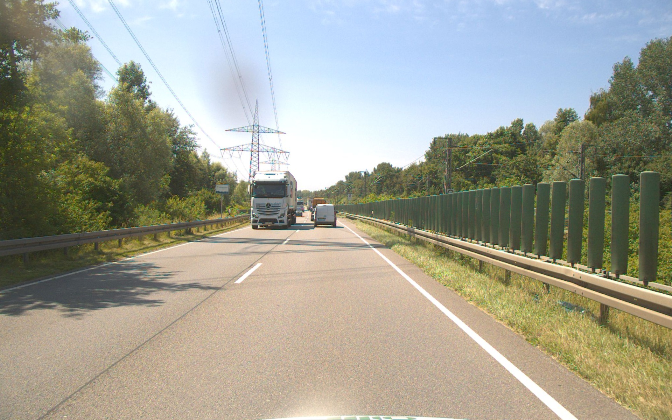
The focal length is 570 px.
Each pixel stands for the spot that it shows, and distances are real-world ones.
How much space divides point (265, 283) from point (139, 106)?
36.8 m

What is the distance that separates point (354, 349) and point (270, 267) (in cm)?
826

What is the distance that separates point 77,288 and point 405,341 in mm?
6820

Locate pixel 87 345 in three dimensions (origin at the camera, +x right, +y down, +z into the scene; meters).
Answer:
(-2.78, 1.45, 6.19)

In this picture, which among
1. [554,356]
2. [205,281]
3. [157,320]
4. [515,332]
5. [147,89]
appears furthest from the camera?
[147,89]

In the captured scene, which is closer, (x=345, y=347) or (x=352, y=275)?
(x=345, y=347)

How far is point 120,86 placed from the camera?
5126 centimetres

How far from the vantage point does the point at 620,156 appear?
69.1 metres

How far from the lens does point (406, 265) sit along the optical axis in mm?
15494

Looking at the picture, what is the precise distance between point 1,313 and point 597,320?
26.6ft

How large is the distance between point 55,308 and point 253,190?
32.0 metres

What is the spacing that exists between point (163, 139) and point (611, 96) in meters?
54.9

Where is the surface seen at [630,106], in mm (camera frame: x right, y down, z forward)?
(33931, -11182, 66395)

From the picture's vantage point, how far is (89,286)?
10767mm

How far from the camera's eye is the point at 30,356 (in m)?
5.66

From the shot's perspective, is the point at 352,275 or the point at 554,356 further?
the point at 352,275

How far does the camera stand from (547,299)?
8.48 meters

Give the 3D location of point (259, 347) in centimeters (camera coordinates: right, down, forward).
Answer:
(-90, 148, 620)

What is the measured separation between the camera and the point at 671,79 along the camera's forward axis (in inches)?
2444

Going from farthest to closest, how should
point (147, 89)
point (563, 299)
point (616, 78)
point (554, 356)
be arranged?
1. point (616, 78)
2. point (147, 89)
3. point (563, 299)
4. point (554, 356)

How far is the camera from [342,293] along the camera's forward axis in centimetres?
1018

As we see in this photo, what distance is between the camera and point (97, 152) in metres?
41.7

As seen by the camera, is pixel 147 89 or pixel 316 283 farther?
pixel 147 89
